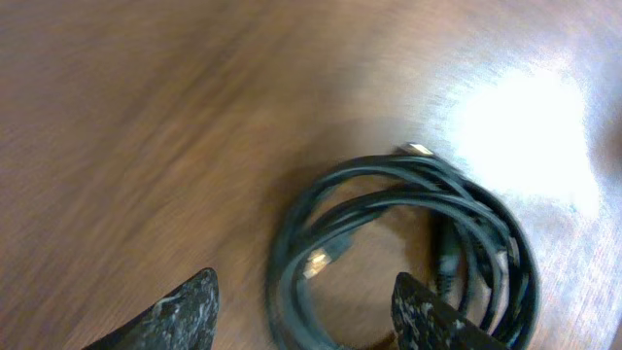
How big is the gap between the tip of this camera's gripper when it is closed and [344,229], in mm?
86

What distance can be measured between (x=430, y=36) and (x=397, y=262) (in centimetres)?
16.2

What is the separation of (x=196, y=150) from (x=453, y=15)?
0.208 meters

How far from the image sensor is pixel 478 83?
0.228 metres

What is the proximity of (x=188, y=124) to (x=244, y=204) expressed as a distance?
0.060 m

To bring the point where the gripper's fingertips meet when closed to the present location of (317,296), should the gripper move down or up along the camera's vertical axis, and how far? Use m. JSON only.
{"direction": "down", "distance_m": 0.039}

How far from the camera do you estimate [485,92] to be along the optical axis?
22.8cm

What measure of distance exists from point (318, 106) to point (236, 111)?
2.08 inches

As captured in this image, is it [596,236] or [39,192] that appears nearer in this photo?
[39,192]

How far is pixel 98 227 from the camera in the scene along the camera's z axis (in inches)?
7.07

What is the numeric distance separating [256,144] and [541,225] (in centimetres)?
20.6

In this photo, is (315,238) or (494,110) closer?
(315,238)

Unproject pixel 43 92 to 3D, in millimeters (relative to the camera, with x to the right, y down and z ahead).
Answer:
(-159, -49, 184)

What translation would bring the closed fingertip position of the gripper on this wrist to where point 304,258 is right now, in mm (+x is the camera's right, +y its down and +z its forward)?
(-3, 13, 83)

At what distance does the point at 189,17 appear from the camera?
203mm

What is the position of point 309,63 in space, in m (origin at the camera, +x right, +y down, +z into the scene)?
(-0.002, -0.075, 0.211)

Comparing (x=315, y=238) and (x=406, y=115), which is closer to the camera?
(x=315, y=238)

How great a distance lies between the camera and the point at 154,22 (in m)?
0.199

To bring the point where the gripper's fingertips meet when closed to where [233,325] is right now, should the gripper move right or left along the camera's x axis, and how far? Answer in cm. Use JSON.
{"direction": "left", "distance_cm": 4.5}

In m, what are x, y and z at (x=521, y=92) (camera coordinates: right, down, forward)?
(0.156, -0.062, 0.232)

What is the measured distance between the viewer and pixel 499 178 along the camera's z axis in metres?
0.220

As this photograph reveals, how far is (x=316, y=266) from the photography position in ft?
0.627

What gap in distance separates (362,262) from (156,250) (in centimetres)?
12.3

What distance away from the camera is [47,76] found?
0.186 meters

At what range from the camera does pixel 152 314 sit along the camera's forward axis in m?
0.066
